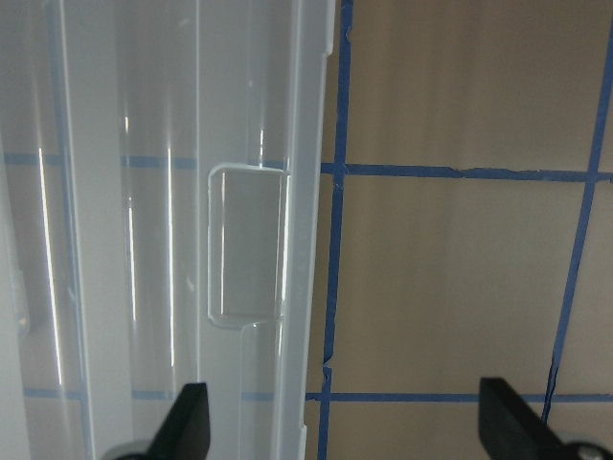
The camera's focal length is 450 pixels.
1. Point (271,56) and point (70,380): which is further from the camera?
point (70,380)
2. Point (261,112) and point (175,373): which is further from the camera?
point (175,373)
3. distance camera point (375,106)
A rough figure will do. Write numbers in words.
forty centimetres
4. If I'm looking through this camera, how far away is point (71,302)? A rough figure will do. Write numbers in words.
forty-three centimetres
5. Tell me the distance from the viewpoint to point (316,241). A rough figure will do. Write numbers in words.
forty-three centimetres
6. Length of the straight line joining point (261,112) and point (271,56)? A rough figure will do. Write numbers in words.
five centimetres
7. need distance point (70,380) to point (71,302)
A rough figure will do. Write numbers in words.
nine centimetres
